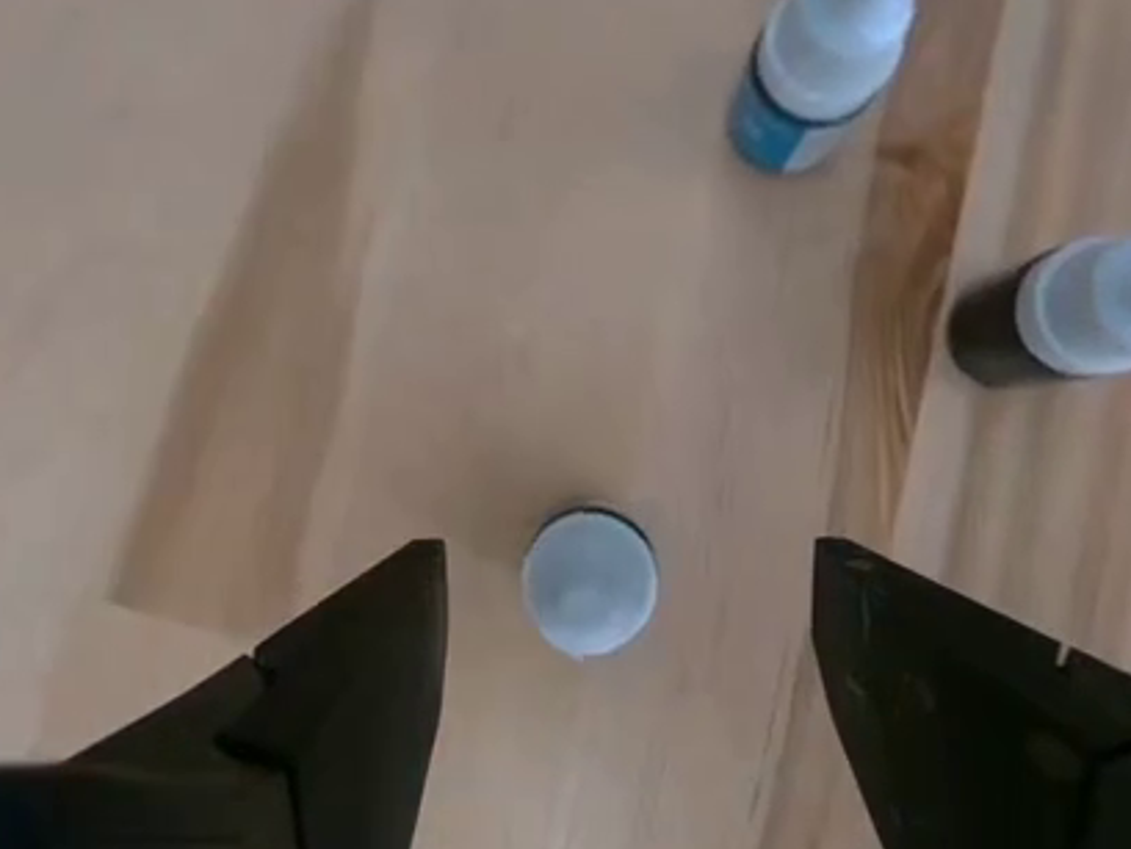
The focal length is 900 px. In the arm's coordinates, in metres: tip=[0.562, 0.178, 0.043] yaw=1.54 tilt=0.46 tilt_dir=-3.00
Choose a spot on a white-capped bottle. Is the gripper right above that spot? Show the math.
White-capped bottle: at (593, 584)
Where the gripper would land: (639, 567)
Gap right in the picture ≈ -0.006 m
Gap up in the picture ≈ -0.002 m
Picture right, in the arm's axes = (cos(yaw), sin(yaw)) = (cos(1.54), sin(1.54)) = (0.031, 1.000)
Picture up, in the arm's axes = (-sin(yaw), cos(yaw)) = (-1.000, 0.031)
Move = gap right · picture right + gap up · picture up = -0.006 · (0.031, 1.000) + (-0.002) · (-1.000, 0.031) = (0.002, -0.006) m
Target = tip + move = (0.562, 0.178) + (0.002, -0.006) = (0.564, 0.172) m
Length of the move = √(0.002² + (-0.006)²) = 0.006 m
Lined up (within 0.02 m)? 0.006 < 0.02, so yes
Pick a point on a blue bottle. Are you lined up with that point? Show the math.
Blue bottle: at (817, 59)
Where the gripper would land: (639, 567)
Gap right in the picture ≈ 0.022 m
Gap up in the picture ≈ 0.063 m
Picture right, in the arm's axes = (cos(yaw), sin(yaw)) = (cos(1.54), sin(1.54)) = (0.031, 1.000)
Picture up, in the arm's axes = (-sin(yaw), cos(yaw)) = (-1.000, 0.031)
Move = gap right · picture right + gap up · picture up = 0.022 · (0.031, 1.000) + 0.063 · (-1.000, 0.031) = (-0.062, 0.024) m
Target = tip + move = (0.562, 0.178) + (-0.062, 0.024) = (0.500, 0.202) m
Length of the move = √((-0.062)² + 0.024²) = 0.066 m
Lined up (within 0.02 m)? 0.066 ≥ 0.02, so no
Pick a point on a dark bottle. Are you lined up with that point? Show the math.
Dark bottle: at (1079, 311)
Where the gripper would land: (639, 567)
Gap right in the picture ≈ 0.054 m
Gap up in the picture ≈ 0.032 m
Picture right, in the arm's axes = (cos(yaw), sin(yaw)) = (cos(1.54), sin(1.54)) = (0.031, 1.000)
Picture up, in the arm's axes = (-sin(yaw), cos(yaw)) = (-1.000, 0.031)
Move = gap right · picture right + gap up · picture up = 0.054 · (0.031, 1.000) + 0.032 · (-1.000, 0.031) = (-0.030, 0.055) m
Target = tip + move = (0.562, 0.178) + (-0.030, 0.055) = (0.532, 0.233) m
Length of the move = √((-0.030)² + 0.055²) = 0.063 m
Lined up (within 0.02 m)? 0.063 ≥ 0.02, so no
